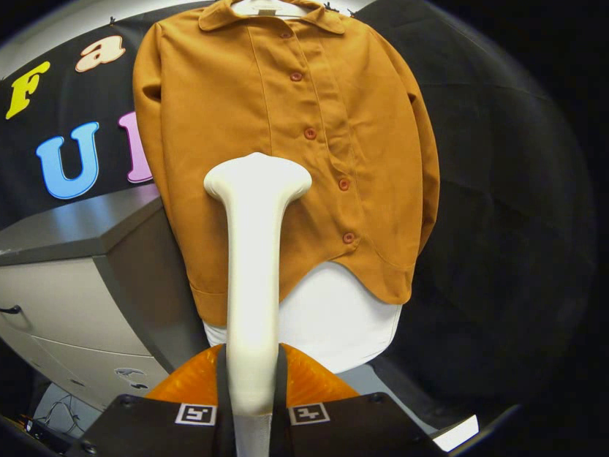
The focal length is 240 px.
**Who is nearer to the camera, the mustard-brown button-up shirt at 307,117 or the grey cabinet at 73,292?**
The grey cabinet.

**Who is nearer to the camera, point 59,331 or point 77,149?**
Point 59,331.

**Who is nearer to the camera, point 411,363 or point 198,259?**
Point 198,259.

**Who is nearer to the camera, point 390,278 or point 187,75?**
Point 187,75.

